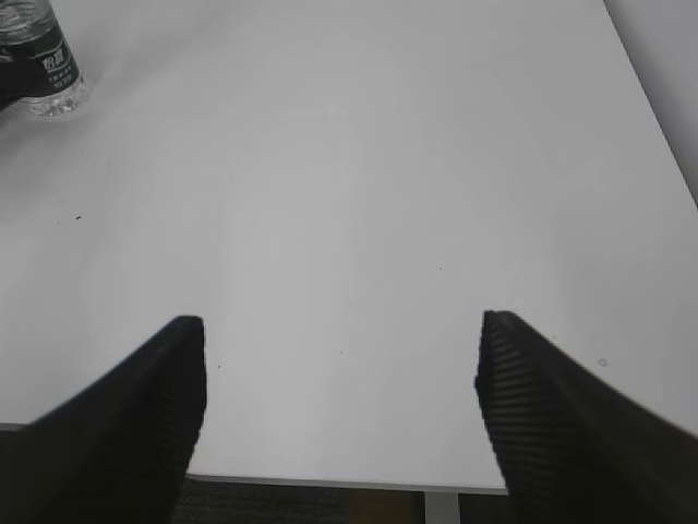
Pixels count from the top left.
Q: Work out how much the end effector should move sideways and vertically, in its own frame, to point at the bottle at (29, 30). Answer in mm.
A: left 240, up 50
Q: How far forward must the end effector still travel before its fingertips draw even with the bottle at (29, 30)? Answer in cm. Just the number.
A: 35.8
